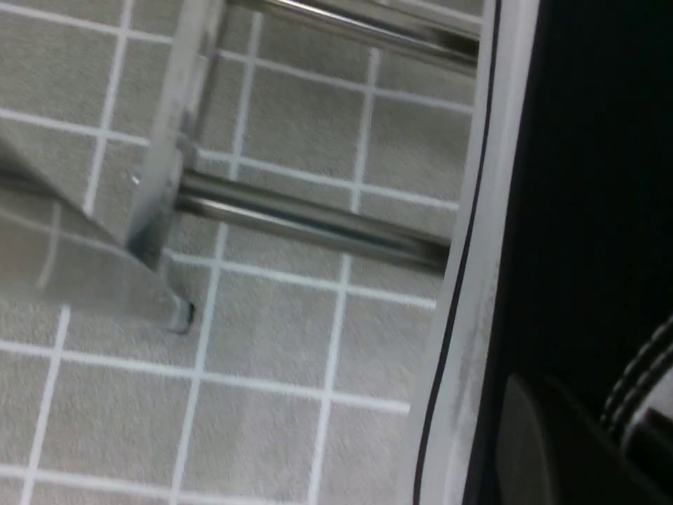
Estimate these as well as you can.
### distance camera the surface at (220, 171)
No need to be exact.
Roughly 24 centimeters from the viewpoint.

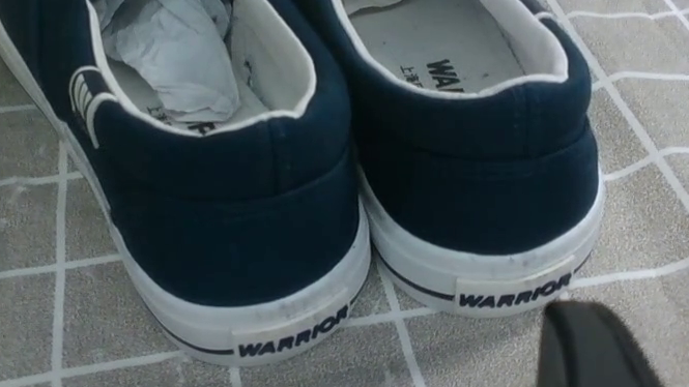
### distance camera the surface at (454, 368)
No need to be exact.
Roughly 25 centimeters from the viewpoint.

